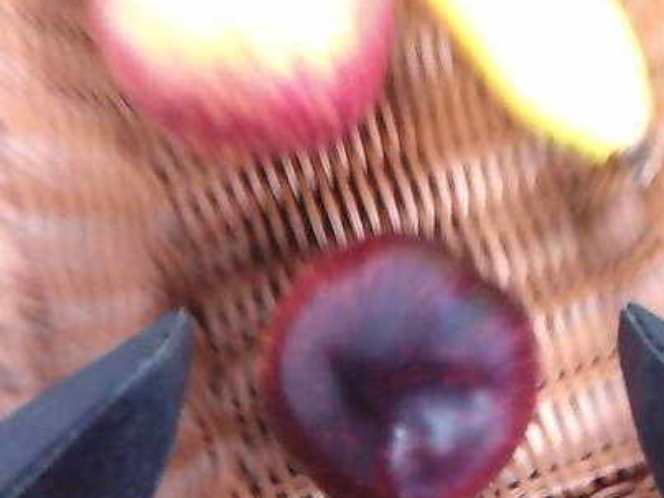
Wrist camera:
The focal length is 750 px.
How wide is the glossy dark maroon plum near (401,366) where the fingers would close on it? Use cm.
roughly 6 centimeters
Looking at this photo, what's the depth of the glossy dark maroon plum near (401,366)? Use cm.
Approximately 15 centimeters.
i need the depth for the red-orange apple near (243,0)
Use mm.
I'd say 160 millimeters.
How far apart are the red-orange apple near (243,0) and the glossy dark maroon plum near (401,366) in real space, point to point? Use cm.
That's roughly 8 centimeters.
